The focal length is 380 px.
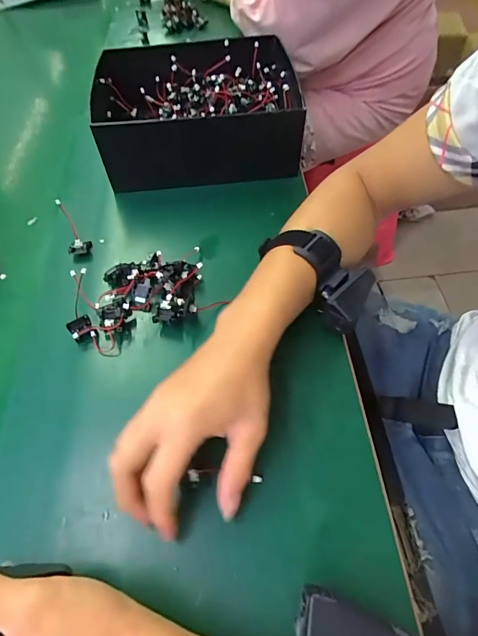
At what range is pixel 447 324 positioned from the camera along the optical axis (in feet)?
1.548

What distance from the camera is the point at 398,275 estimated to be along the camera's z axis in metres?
1.245

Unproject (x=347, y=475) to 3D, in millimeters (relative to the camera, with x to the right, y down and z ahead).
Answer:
(89, 128, 305)

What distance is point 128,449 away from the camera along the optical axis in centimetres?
24.5

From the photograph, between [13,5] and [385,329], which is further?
[13,5]

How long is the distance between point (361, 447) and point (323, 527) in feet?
0.258

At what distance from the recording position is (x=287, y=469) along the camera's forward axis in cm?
29.3

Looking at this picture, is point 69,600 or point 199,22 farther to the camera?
point 199,22

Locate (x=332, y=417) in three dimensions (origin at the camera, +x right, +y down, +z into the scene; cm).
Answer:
(8.2, 8.7, 32.9)

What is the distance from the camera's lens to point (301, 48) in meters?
0.649

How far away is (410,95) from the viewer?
83.0 centimetres

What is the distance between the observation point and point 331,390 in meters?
0.338

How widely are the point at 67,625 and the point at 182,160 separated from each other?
1.369ft

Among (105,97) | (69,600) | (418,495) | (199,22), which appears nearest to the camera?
(69,600)

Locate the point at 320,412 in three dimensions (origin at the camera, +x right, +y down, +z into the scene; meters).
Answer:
(0.071, 0.083, 0.328)

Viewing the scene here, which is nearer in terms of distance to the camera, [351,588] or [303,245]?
[351,588]

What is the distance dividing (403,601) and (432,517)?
14.1 centimetres

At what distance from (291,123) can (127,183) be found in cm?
20.5

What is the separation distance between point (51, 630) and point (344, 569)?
6.92 inches

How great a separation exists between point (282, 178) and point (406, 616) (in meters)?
0.435

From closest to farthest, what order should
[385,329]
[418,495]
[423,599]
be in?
[423,599] < [418,495] < [385,329]

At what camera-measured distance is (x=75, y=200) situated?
50.0cm

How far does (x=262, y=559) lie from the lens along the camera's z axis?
9.97 inches
